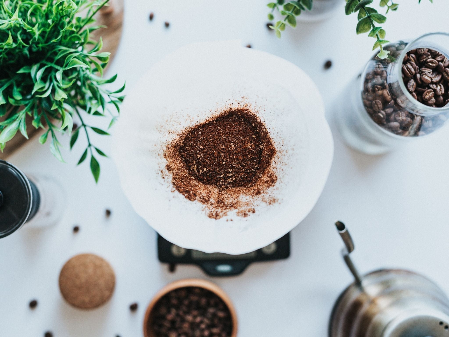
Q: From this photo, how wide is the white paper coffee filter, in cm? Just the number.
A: 15.7
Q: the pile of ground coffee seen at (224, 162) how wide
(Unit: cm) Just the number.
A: 7.9
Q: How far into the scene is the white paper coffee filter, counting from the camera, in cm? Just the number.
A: 39.1
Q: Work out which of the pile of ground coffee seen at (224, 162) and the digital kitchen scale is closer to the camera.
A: pile of ground coffee
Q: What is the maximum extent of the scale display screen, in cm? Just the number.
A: 5.7
